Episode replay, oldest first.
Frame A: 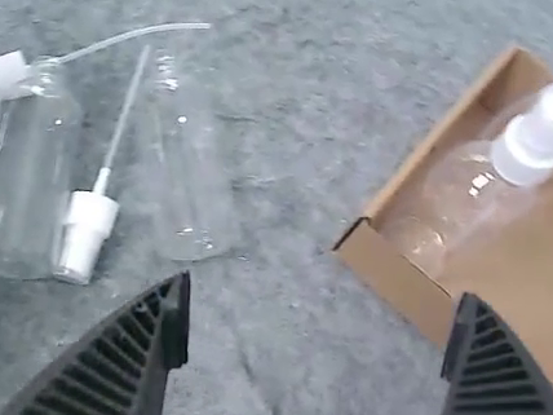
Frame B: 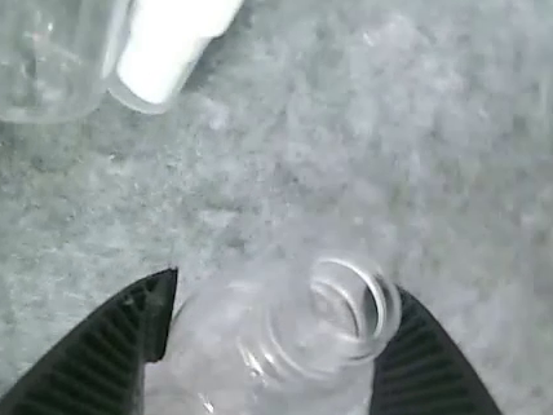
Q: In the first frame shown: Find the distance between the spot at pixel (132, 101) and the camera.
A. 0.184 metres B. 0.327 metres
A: B
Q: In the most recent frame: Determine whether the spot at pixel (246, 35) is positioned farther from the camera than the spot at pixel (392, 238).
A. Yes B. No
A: B
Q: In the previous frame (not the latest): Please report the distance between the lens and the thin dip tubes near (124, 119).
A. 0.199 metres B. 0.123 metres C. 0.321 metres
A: C
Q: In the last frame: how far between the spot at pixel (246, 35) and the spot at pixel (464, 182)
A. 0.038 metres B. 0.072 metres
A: B
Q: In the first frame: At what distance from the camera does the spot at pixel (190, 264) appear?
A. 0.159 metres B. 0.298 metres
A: B
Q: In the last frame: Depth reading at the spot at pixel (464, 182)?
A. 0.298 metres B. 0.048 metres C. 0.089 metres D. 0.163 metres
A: D
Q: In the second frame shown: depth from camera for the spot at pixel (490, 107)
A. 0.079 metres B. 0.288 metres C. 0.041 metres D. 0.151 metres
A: D
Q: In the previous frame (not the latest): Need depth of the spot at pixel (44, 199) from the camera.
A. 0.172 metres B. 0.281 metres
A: B
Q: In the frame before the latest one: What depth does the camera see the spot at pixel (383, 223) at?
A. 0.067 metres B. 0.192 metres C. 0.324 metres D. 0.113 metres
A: C
